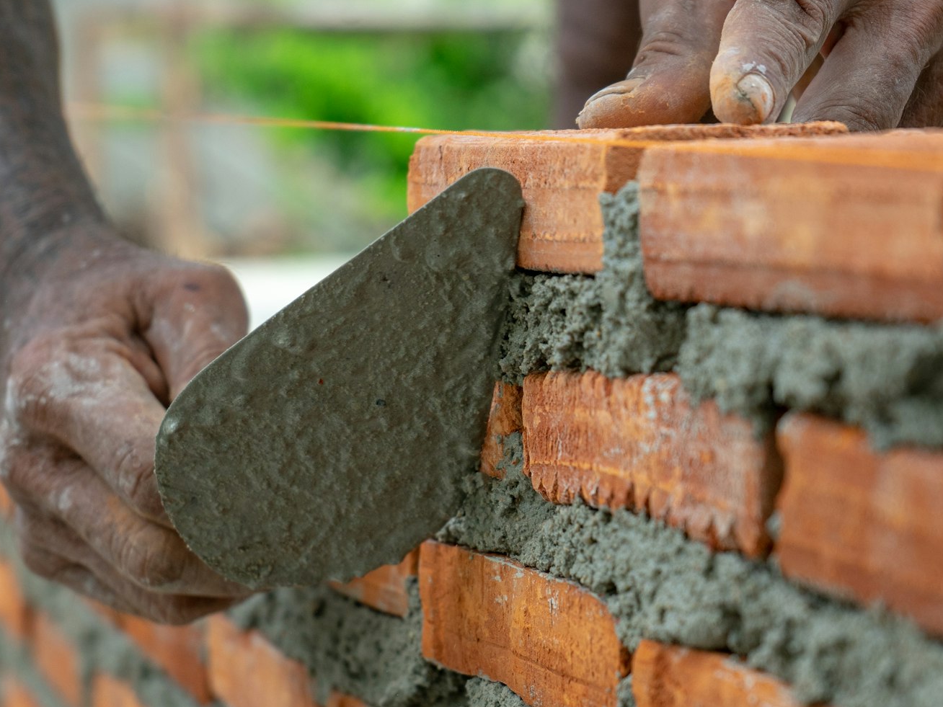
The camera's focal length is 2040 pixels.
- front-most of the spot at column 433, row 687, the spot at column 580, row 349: The spot at column 580, row 349
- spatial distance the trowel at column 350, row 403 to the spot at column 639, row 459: 11.5 cm
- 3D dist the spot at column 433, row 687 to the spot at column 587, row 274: 20.2 cm
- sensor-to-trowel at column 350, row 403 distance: 71.9 cm
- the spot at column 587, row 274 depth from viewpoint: 68.3 cm
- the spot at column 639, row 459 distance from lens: 66.2 cm
